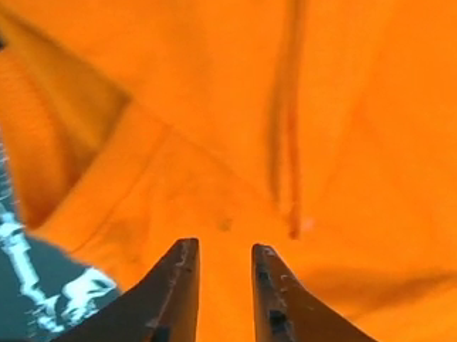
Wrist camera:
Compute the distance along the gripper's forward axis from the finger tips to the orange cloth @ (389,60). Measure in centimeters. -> 7.4 cm
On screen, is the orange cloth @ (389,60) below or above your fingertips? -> above
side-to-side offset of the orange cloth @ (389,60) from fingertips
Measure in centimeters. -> 5.6 cm right
